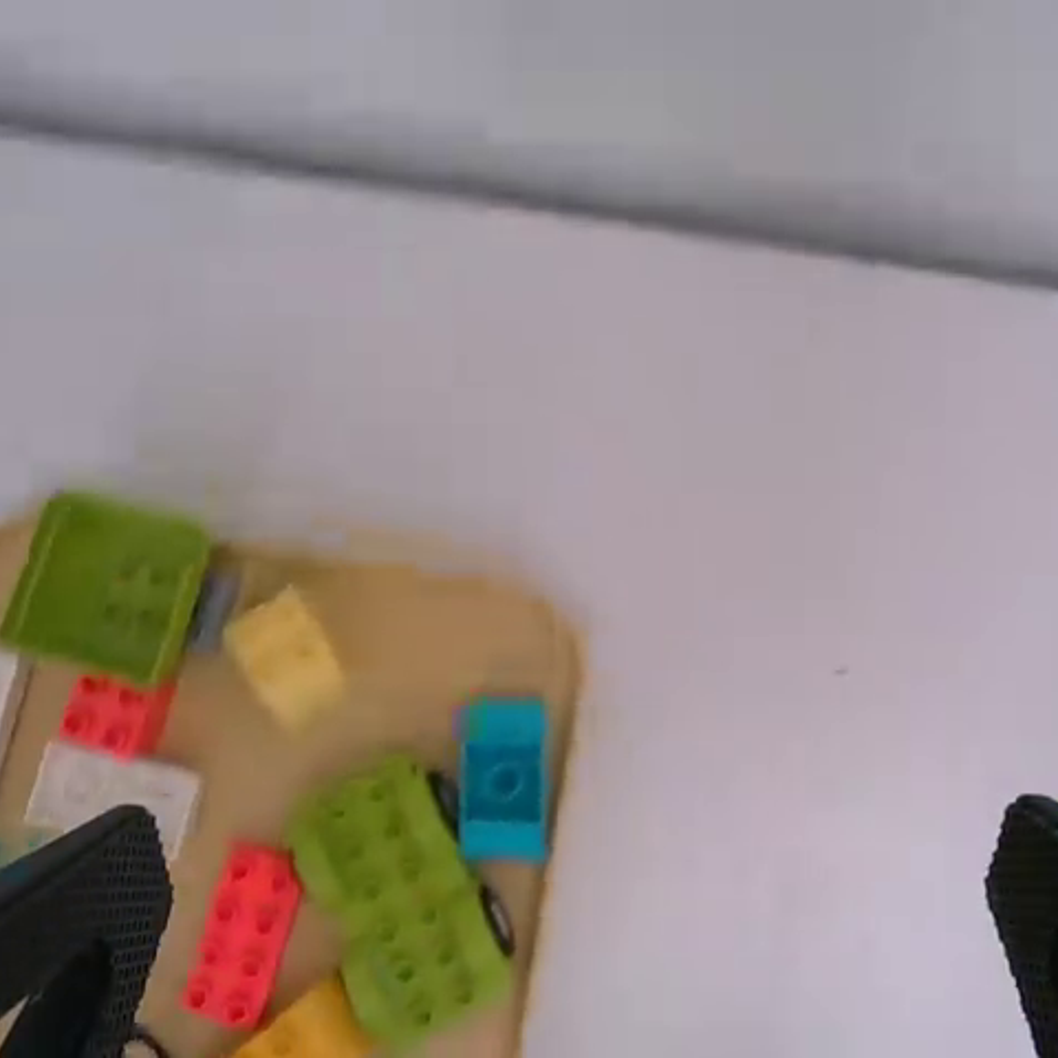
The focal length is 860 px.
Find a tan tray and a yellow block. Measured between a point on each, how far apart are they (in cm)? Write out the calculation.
Tan tray: pixel (433, 633), depth ≈ 36.2 cm
Yellow block: pixel (281, 649), depth ≈ 34.1 cm
Difference in the image plane ≈ 5.7 cm
Depth difference = 36.2 − 34.1 = 2.1 cm
Straight-line distance = √(difference in the image plane² + depth difference²) = √(5.7² + 2.1²) = 6.1 cm
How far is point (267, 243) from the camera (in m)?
0.398
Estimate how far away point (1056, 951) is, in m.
0.083
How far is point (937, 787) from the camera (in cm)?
35.2
